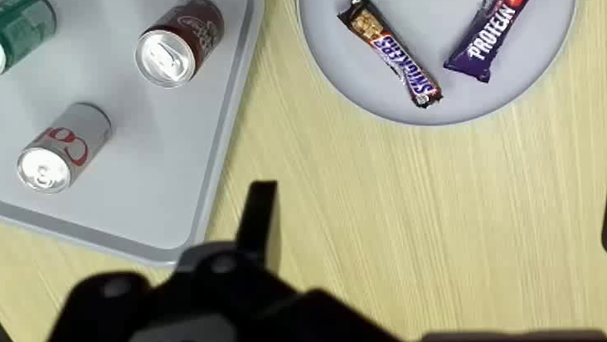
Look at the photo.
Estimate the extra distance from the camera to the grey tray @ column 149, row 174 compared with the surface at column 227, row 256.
60.7 cm
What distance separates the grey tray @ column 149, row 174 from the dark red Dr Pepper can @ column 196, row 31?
23.9 cm
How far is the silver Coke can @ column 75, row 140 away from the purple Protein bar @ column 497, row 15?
42.8 cm
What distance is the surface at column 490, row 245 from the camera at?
72.1 cm
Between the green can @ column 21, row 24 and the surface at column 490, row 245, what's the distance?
55.8 cm
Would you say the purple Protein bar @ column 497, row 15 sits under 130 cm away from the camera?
yep
